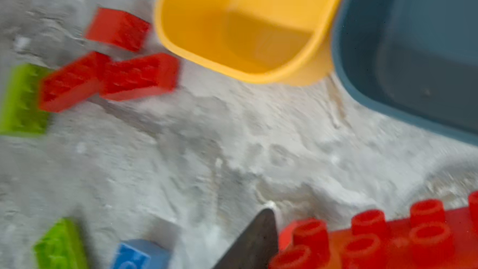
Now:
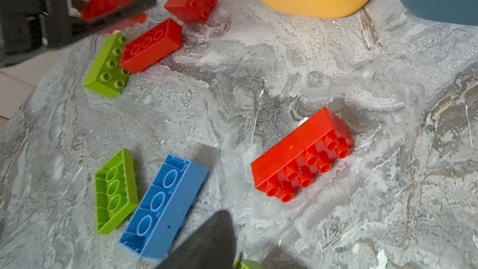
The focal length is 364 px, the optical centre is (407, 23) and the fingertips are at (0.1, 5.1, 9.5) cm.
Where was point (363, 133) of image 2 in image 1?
[334, 230]
